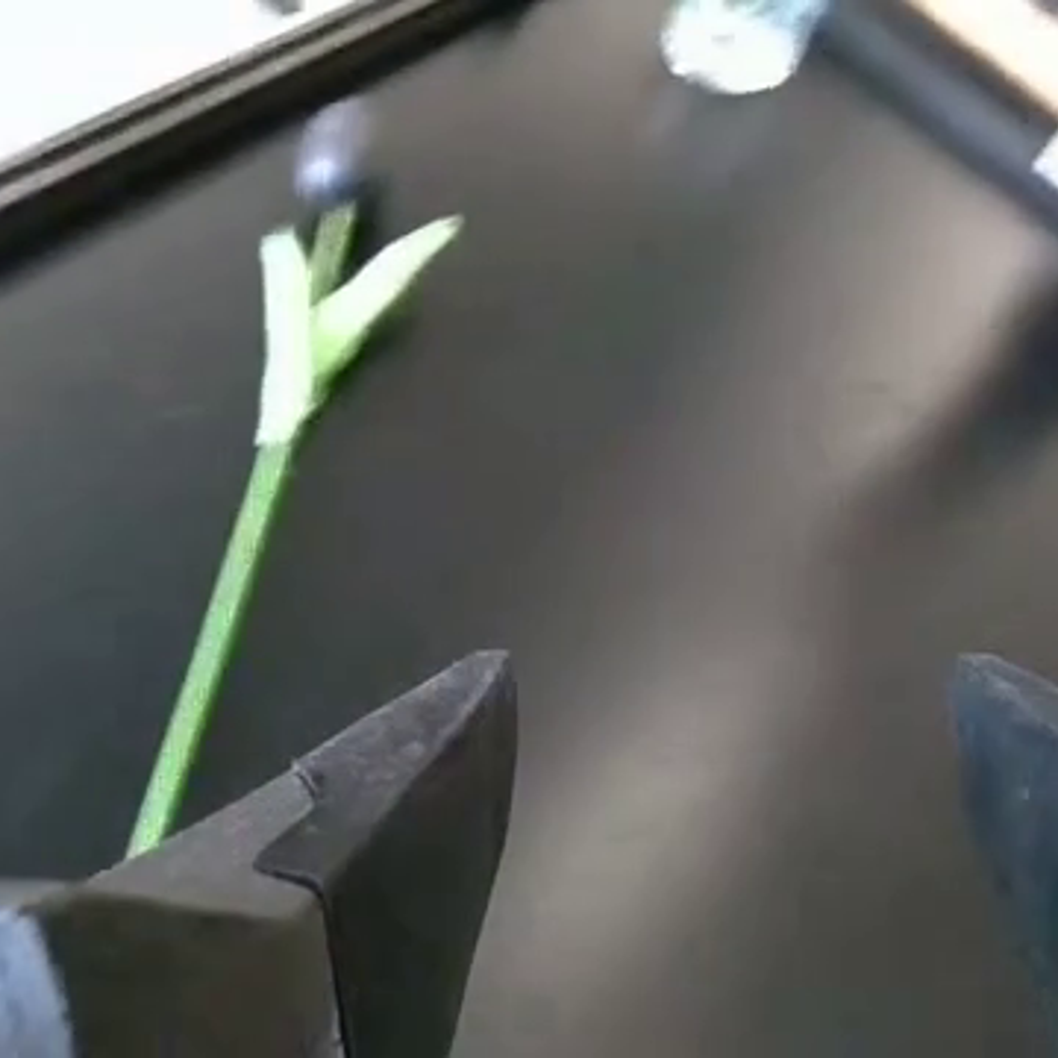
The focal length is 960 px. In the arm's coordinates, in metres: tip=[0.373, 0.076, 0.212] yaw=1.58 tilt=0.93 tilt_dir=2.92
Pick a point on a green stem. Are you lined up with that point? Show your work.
Green stem: pixel (160, 809)
Spot straight below the gripper: (490, 961)
Error right in the picture ~ -0.101 m
Error up in the picture ~ 0.037 m
Picture right, in the arm's axes = (cos(yaw), sin(yaw)) = (cos(1.58), sin(1.58)) = (-0.009, 1.000)
Picture up, in the arm's axes = (-sin(yaw), cos(yaw)) = (-1.000, -0.009)
Move = error right * picture right + error up * picture up = -0.101 * (-0.009, 1.000) + 0.037 * (-1.000, -0.009) = (-0.036, -0.101) m
New position = tip + move = (0.373, 0.076) + (-0.036, -0.101) = (0.337, -0.025) m
Distance to move = sqrt((-0.036)**2 + (-0.101)**2) = 0.107 m
Lined up (within 0.02 m)? 0.107 >= 0.02, so no
